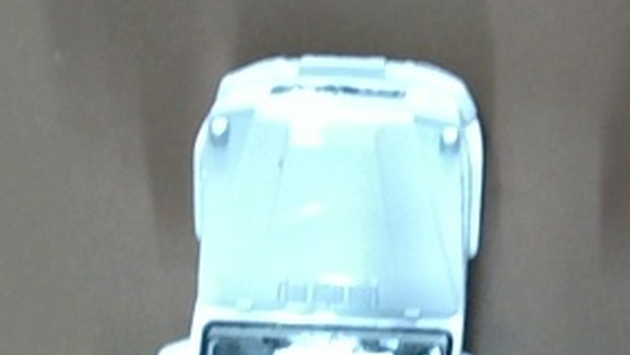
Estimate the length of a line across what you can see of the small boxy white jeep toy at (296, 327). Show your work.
Real span ≈ 4.6 cm
Opposite edges: (191, 327), (466, 327)
Apparent span = 466 - 191 = 275 px
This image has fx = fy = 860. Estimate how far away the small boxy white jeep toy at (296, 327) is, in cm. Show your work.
Depth = focal length * real span / apparent span = 860 * 4.6 / 275 = 14.4 cm
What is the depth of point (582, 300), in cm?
17.5
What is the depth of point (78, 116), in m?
0.172
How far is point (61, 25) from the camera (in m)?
0.168
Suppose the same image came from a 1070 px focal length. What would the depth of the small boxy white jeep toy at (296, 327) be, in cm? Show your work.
Depth = focal length * real span / apparent span = 1070 * 4.6 / 275 = 17.9 cm
